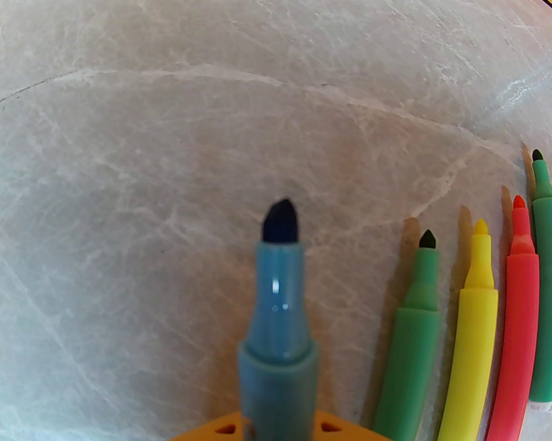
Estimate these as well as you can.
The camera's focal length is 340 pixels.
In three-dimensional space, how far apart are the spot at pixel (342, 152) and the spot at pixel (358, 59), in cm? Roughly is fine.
Approximately 4 cm.
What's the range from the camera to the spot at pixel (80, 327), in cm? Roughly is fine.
Close to 9 cm.
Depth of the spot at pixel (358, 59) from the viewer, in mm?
119 mm, roughly.
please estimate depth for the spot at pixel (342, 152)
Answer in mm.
The depth is 109 mm.
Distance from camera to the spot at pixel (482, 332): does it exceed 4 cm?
yes
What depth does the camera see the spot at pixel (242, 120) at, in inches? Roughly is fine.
Roughly 4 in.
